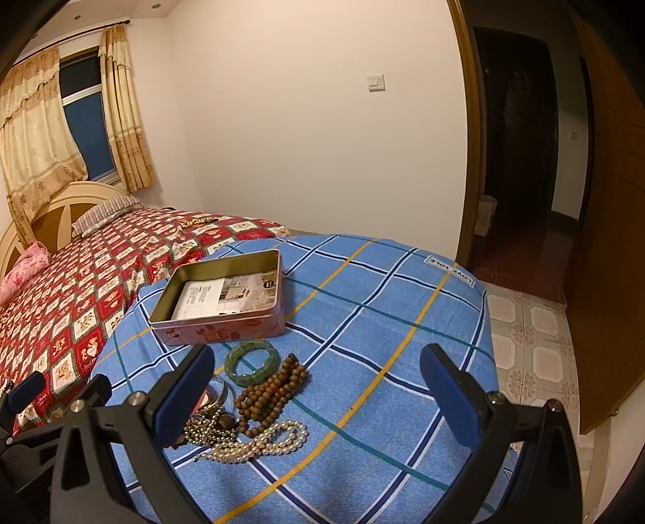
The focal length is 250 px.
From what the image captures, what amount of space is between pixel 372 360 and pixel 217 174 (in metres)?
2.171

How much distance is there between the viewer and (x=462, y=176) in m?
0.951

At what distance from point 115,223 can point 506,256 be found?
2.714m

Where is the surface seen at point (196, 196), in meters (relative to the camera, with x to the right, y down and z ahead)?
(-1.255, -0.833, 2.300)

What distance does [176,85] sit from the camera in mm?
1583

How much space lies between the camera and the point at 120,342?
0.307m

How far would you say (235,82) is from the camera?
129.7cm

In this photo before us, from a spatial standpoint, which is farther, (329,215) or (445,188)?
(329,215)

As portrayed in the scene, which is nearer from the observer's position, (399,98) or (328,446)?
(328,446)

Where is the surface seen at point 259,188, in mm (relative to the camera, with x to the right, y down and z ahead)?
(-427, -656, 1761)

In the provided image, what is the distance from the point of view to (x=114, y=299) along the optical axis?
432 mm

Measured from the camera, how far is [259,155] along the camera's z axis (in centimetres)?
157.4

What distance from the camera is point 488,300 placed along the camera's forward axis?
41.56 inches

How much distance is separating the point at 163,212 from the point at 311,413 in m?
1.385

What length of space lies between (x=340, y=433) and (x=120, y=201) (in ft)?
6.868

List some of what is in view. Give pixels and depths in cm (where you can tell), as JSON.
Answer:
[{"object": "bed", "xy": [81, 282]}, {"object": "tin", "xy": [222, 327], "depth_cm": 29.5}, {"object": "green bangle", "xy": [252, 361]}]

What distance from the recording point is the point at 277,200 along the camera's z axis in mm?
1723

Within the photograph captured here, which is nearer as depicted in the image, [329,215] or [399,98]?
[399,98]
